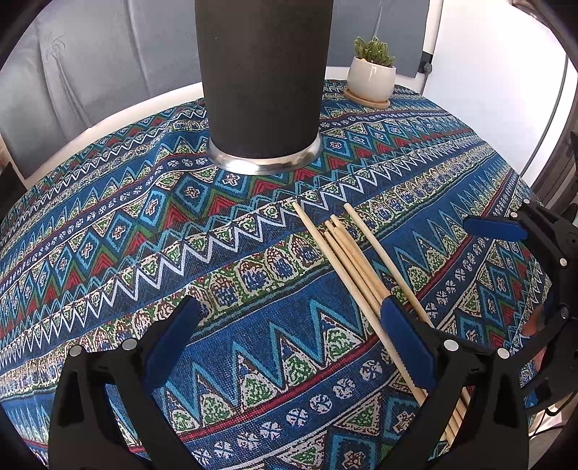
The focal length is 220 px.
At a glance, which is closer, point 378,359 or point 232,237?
point 378,359

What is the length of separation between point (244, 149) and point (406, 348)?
17.3cm

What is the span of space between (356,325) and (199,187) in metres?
0.152

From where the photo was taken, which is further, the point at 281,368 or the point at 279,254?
the point at 279,254

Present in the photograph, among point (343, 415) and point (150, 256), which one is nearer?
point (343, 415)

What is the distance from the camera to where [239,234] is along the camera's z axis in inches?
5.67

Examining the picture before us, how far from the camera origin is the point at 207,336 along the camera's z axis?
0.345ft

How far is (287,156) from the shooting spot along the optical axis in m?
0.181

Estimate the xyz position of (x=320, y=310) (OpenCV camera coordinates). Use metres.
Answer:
(0.018, 0.041, 0.117)

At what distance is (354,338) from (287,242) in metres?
0.071

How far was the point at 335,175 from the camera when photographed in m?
0.183

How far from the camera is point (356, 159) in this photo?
7.76 inches

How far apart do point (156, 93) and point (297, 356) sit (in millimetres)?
474

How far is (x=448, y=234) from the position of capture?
0.152 m

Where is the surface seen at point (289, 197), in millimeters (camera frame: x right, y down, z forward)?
(1, -28, 164)

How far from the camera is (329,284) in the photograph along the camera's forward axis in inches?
4.93

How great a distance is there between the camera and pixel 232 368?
0.317 feet
